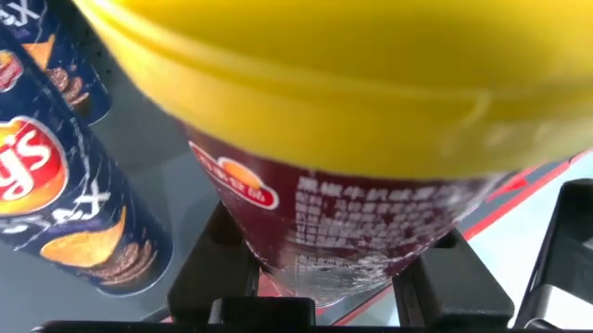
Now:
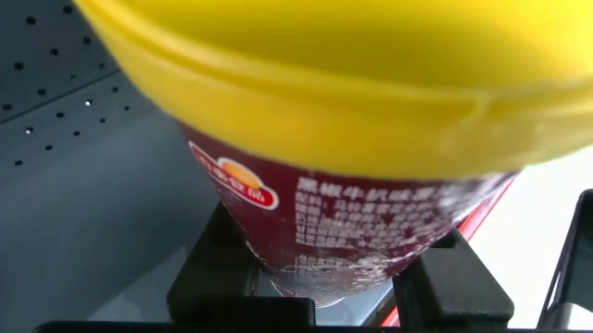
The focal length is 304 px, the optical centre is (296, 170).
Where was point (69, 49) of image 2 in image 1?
out of view
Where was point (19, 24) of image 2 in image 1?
out of view
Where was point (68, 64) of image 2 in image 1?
out of view
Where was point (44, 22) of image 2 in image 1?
out of view
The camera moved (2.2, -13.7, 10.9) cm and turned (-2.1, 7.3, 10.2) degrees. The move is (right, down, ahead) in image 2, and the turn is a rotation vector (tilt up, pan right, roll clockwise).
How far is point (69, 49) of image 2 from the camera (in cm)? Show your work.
Match in image 1: out of view, so can't triangulate
Estimated depth ≈ 23.6 cm
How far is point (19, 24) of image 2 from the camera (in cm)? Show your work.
Match in image 1: out of view, so can't triangulate
Estimated depth ≈ 20.7 cm
